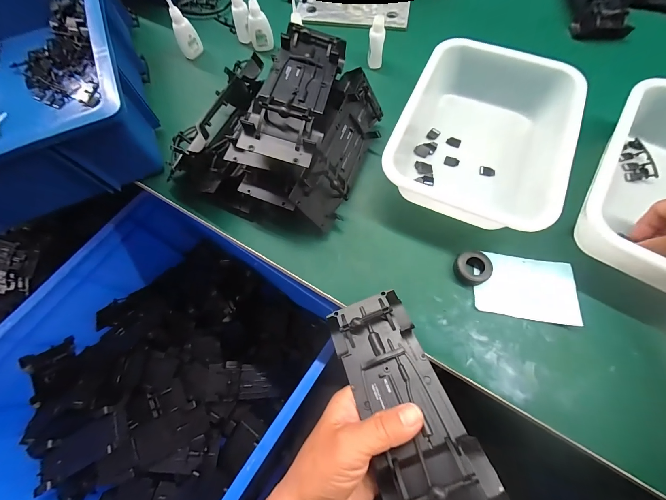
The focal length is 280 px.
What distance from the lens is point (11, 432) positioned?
548 mm

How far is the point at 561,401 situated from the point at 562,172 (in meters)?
0.229

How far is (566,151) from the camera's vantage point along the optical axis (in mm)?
303

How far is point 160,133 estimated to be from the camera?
0.404 metres

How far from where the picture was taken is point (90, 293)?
0.565 metres

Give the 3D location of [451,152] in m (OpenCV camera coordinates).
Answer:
(0.161, -0.132, 0.379)

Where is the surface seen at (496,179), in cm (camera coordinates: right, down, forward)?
(21.0, -9.0, 35.9)

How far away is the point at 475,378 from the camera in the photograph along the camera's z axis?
27.9cm

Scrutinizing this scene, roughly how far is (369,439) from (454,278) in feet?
0.634

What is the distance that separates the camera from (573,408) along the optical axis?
26.7 centimetres

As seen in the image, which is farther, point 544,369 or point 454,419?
point 544,369

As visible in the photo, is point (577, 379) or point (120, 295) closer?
point (577, 379)

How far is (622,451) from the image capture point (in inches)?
9.96

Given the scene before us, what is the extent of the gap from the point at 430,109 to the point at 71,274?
2.231 feet

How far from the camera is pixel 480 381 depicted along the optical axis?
278mm

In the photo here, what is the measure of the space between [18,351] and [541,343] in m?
0.824

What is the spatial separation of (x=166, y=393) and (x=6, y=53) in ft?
2.204

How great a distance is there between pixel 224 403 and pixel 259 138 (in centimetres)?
59.5

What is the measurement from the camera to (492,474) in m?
0.191

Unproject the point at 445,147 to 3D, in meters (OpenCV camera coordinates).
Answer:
(0.153, -0.139, 0.382)

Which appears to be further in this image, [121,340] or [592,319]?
[121,340]

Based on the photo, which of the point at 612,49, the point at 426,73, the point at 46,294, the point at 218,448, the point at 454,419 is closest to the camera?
the point at 454,419

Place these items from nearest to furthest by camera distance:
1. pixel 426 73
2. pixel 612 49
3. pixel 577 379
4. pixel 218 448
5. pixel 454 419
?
pixel 454 419
pixel 577 379
pixel 426 73
pixel 612 49
pixel 218 448
